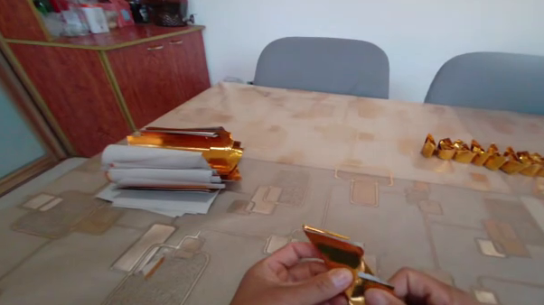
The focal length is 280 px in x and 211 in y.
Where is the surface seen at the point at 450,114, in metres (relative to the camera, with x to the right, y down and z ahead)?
(0.437, -0.123, 0.639)

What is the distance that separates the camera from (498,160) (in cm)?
43.7

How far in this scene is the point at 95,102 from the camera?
128.6 centimetres

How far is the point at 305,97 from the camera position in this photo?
72.9 centimetres

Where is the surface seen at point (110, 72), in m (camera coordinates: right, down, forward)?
(-0.637, -0.430, 1.187)

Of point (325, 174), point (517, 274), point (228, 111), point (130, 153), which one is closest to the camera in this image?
point (517, 274)

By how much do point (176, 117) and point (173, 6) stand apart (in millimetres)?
1363

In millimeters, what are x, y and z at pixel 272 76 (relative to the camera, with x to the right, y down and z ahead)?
(4, -309, 843)

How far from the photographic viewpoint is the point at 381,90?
82.1 cm

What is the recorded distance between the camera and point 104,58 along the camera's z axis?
1146 mm

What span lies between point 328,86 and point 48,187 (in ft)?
2.30

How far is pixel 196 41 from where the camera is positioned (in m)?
1.72

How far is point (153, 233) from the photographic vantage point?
1.160 feet

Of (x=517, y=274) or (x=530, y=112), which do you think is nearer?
(x=517, y=274)

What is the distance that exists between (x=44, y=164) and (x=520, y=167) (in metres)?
1.92

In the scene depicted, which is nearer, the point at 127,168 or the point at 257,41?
the point at 127,168

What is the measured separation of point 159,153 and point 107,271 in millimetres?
166

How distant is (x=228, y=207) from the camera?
1.263ft

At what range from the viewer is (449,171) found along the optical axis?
0.45 m

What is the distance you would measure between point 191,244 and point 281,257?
121 mm

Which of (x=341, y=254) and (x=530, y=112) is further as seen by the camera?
(x=530, y=112)

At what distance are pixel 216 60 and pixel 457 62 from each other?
1538mm

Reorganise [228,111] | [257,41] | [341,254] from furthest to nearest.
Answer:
1. [257,41]
2. [228,111]
3. [341,254]
